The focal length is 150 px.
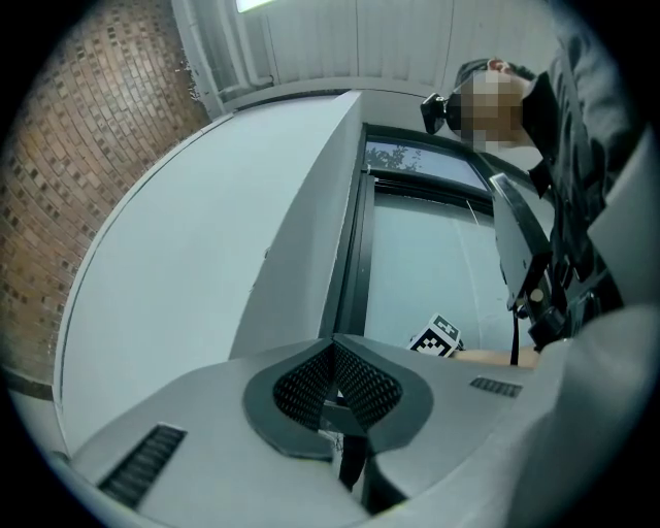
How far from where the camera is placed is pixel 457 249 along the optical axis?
19.23 inches

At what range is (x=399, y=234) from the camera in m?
0.542

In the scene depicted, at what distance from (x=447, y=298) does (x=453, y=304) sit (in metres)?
0.028

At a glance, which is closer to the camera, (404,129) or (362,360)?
(362,360)

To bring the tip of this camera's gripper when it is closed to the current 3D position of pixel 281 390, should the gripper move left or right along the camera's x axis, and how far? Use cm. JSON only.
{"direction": "left", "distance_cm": 3.0}

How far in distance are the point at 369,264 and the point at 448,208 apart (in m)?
0.527

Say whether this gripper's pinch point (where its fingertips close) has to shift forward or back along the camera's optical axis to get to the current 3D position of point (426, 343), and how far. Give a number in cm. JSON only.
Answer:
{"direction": "forward", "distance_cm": 13.6}

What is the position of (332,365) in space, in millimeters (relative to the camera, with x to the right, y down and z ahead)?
(1, 72, 98)

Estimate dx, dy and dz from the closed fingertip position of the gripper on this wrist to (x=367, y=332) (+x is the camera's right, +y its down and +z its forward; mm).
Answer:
(90, 132, 281)

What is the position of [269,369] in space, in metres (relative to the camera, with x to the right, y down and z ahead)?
(-0.029, 0.051, 0.063)

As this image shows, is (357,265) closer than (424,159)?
Yes

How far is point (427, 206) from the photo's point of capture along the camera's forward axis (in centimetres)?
60.2

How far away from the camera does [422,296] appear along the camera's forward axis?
0.423m

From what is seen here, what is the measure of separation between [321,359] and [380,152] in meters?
1.214

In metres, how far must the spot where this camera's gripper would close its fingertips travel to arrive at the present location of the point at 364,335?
0.321

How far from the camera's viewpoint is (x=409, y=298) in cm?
42.5

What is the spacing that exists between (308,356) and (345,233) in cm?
40.3

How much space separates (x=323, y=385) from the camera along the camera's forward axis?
89 mm

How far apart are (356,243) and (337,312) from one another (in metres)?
0.206

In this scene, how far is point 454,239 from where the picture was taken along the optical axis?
51.0cm

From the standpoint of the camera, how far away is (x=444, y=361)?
0.209ft

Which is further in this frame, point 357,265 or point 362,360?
point 357,265

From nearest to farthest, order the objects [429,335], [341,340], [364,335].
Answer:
[341,340], [429,335], [364,335]

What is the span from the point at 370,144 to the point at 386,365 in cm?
133.0

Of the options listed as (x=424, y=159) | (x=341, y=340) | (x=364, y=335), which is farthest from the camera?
(x=424, y=159)

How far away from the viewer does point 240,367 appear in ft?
0.204

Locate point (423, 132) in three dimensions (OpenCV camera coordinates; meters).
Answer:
(0.770, -1.094, 0.955)
